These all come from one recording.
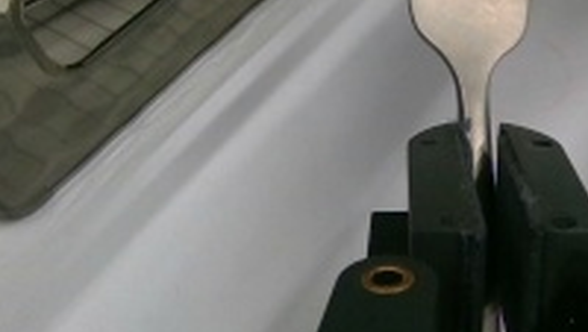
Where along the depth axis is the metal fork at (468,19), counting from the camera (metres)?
0.093 meters
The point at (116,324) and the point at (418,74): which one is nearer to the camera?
the point at (116,324)
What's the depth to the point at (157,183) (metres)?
0.204 meters
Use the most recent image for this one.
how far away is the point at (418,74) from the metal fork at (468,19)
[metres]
0.120 meters
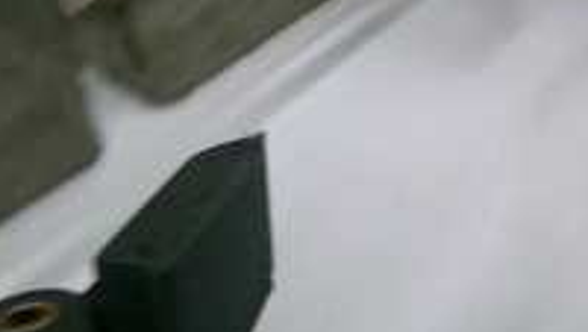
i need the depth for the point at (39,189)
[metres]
0.217 meters
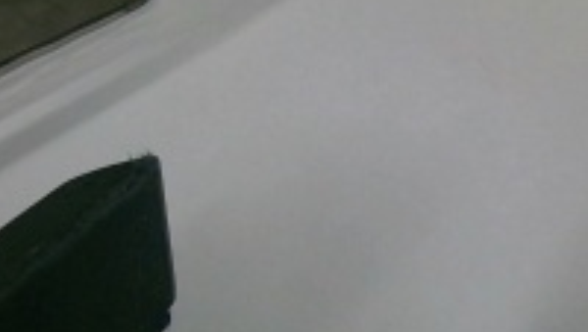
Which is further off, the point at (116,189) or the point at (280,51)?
the point at (280,51)
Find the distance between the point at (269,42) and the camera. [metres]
0.210 meters
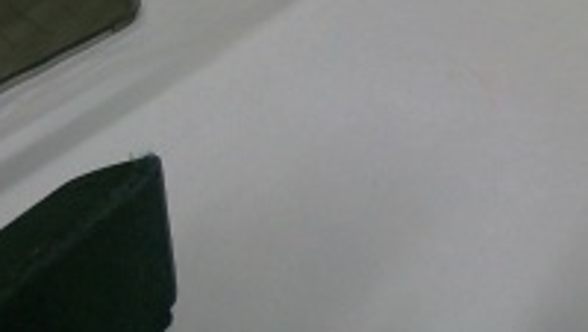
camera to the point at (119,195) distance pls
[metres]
0.079 meters
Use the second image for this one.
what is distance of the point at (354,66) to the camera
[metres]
0.260 meters
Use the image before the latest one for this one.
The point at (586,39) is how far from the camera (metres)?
0.215 meters
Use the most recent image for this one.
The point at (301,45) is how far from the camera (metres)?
0.210 meters
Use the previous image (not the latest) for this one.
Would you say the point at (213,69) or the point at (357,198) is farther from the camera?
the point at (213,69)
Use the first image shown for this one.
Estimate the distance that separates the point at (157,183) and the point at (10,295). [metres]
0.047 meters
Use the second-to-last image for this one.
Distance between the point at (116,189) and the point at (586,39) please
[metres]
0.189 meters
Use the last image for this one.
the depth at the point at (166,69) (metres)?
0.203 meters
